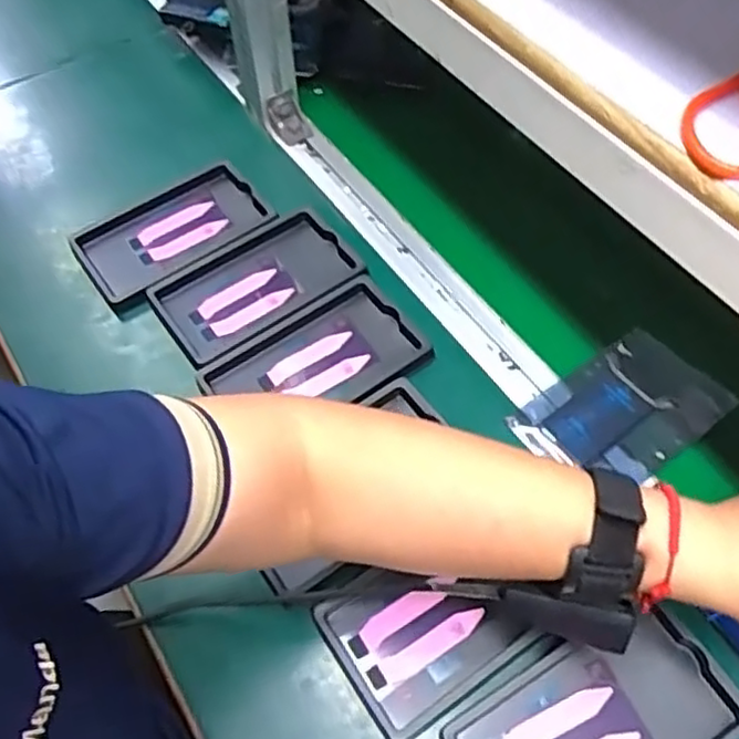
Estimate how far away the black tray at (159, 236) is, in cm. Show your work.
Endpoints: (88, 275), (249, 184)
Actual size: about 16.1 cm
Apparent size = sqrt((249 - 88)^2 + (275 - 184)^2) = 185 px
Focal length: about 730 px
Distance = focal length * actual size / apparent size = 730 * 16.1 / 185 = 63.5 cm
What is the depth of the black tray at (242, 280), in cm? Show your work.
Endpoints: (168, 331), (335, 232)
Actual size: about 16.1 cm
Apparent size = sqrt((335 - 168)^2 + (331 - 232)^2) = 194 px
Distance = focal length * actual size / apparent size = 730 * 16.1 / 194 = 60.6 cm
